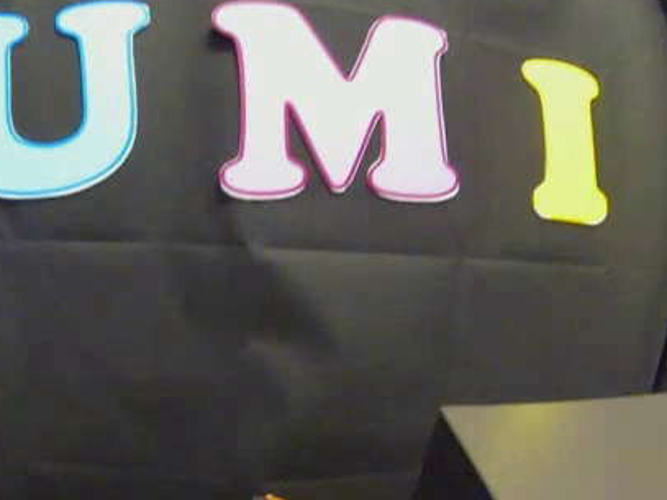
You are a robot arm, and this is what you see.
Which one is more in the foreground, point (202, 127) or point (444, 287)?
Point (202, 127)
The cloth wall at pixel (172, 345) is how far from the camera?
Roughly 681 millimeters
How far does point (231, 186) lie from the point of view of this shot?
Roughly 694 millimeters
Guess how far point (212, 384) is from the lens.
Roughly 699 millimeters
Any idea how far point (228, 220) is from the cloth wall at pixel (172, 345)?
Roughly 205 millimeters
